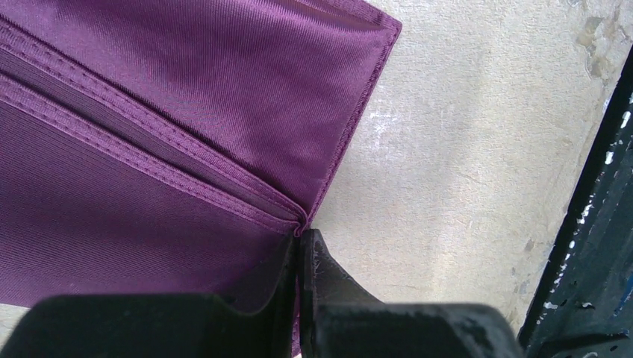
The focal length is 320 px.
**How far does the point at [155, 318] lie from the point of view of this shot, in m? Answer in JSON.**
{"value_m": 0.033}

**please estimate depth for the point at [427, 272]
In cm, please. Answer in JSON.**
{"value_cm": 18.4}

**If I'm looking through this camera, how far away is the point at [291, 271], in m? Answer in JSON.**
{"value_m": 0.096}

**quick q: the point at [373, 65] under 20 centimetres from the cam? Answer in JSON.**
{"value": true}

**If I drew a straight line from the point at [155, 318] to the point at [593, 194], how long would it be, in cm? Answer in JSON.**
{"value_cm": 22.6}

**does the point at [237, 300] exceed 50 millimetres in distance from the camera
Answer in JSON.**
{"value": true}

